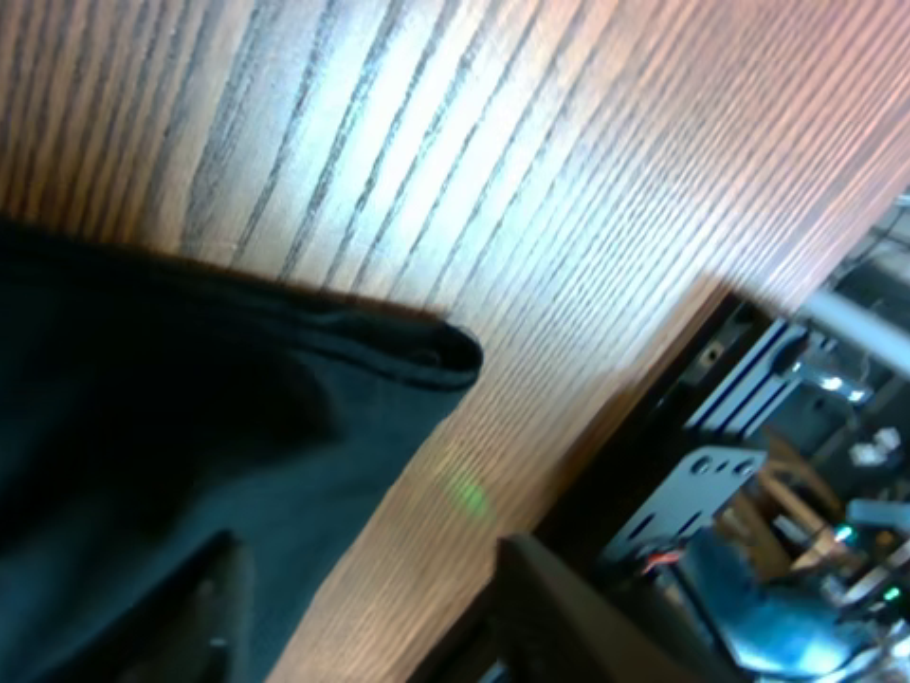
[request] In order to align with the black fabric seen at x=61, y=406, should the arm translate left or right?
[reply] left
[request] Using the camera on my hand, how far up or down is the black fabric from where I point in cm?
[reply] 0.7 up
[request] Would the gripper still be short of the black fabric after advancing 5 cm in the direction it points? Return a boolean.
[reply] false
